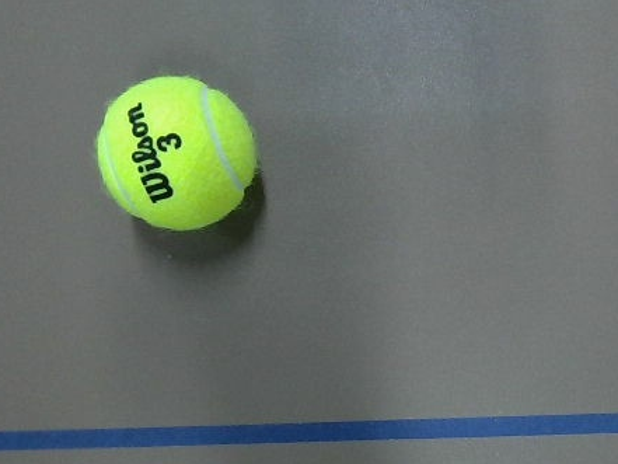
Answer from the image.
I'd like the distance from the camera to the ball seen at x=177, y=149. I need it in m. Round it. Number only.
0.27
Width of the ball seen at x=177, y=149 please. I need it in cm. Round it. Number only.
7
